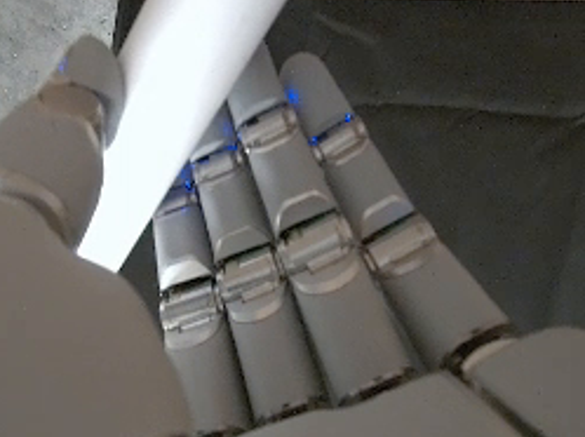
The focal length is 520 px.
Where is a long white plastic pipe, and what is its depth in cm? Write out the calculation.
Location: (196, 24)
Edge pixels: (146, 3), (244, 64)
Size in the image = √((244 - 146)² + (64 - 3)²) = 115 px
Physical size ≈ 2.3 cm
Depth = focal length · physical size / size in the image = 520 · 2.3 / 115 = 10.4 cm
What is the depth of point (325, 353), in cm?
10.1
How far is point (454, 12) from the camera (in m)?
0.467
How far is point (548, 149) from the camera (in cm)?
41.2
